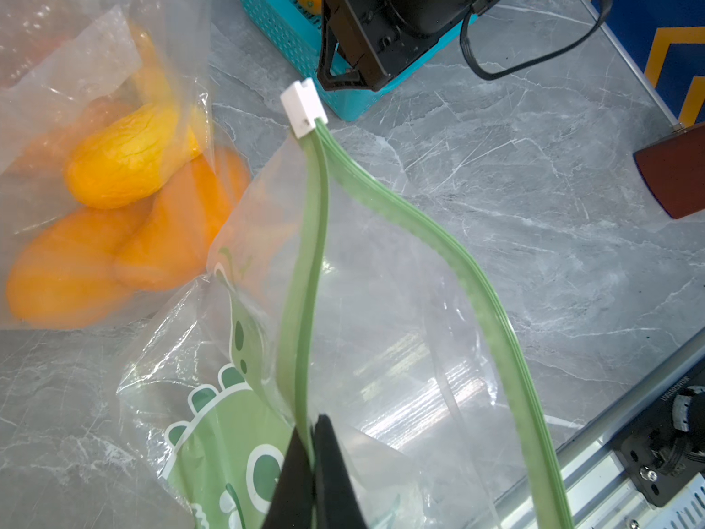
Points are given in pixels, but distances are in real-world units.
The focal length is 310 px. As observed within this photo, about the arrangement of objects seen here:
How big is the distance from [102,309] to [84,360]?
97mm

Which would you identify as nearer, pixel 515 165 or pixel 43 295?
pixel 43 295

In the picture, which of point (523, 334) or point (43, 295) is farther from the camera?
point (523, 334)

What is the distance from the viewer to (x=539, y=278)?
390mm

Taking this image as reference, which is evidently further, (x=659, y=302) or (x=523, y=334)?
(x=659, y=302)

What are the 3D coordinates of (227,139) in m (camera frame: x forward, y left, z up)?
(0.331, 0.143, 0.133)

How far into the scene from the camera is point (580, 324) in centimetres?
39.2

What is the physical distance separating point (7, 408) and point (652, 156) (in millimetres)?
758

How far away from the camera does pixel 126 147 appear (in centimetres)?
20.7

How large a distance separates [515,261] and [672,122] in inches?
12.56

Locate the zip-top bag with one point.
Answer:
(384,350)

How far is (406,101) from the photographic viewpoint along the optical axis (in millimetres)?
391

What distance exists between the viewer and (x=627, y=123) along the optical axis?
18.05 inches

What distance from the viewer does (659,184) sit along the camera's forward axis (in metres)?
0.44

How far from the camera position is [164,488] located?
267 mm

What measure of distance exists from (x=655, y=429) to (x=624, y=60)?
453 millimetres

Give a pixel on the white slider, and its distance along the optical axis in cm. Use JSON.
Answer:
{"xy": [303, 107], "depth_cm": 11.0}

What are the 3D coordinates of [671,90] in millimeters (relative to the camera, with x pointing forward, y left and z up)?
(525, -477, 248)

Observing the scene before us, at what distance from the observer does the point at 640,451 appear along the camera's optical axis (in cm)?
37.3
